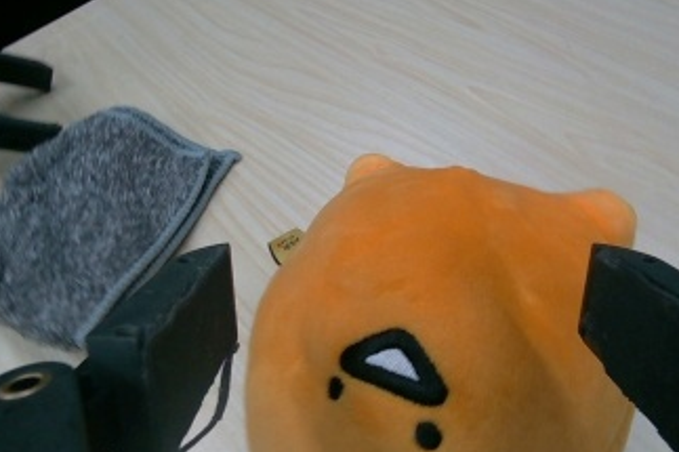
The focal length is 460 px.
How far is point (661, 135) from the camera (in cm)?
26.0
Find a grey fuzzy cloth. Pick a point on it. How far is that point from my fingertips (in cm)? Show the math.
Where the fingertips would meet: at (402, 272), depth ≈ 11.2 cm
Grey fuzzy cloth: at (66, 242), depth ≈ 23.6 cm
Ahead = object depth − fingertip depth = 23.6 − 11.2 = 12.4 cm
Right of the fingertips ≈ -16.5 cm
Down from the fingertips ≈ -0.6 cm
Total distance = √(ahead² + right² + down²) = √(12.4² + (-16.5)² + (-0.6)²) = 20.6 cm
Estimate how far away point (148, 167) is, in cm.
27.4
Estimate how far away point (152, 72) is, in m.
0.365
